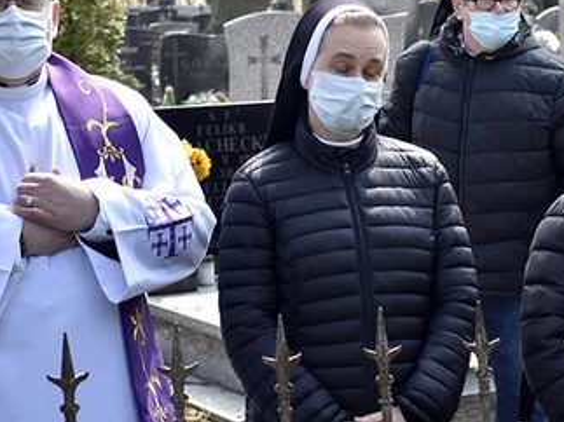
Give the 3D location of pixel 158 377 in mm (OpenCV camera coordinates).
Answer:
(-296, 400, 4483)

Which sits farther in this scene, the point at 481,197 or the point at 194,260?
the point at 481,197

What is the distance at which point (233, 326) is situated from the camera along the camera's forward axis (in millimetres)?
4330

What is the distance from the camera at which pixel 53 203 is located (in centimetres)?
422

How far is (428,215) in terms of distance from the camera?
14.6ft

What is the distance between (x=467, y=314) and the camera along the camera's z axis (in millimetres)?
4409

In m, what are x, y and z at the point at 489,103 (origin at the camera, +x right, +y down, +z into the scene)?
(0.69, -0.36, 6.18)

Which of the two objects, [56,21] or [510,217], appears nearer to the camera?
[56,21]

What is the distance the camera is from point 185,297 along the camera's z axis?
10.3 metres

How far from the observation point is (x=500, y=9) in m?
6.28

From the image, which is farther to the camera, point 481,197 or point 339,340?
point 481,197

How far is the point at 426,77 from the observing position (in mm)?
6346

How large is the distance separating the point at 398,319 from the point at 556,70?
7.04 feet

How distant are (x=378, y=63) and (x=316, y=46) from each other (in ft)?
0.50

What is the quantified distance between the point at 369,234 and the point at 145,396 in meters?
0.64

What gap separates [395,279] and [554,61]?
2187 mm

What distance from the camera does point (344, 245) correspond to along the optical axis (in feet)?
14.2

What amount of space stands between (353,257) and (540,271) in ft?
1.59

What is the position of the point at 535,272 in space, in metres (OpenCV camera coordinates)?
(0.56, 0.14, 4.09)

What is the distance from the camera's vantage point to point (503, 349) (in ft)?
20.6

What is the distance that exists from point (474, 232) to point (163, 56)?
15.6 m
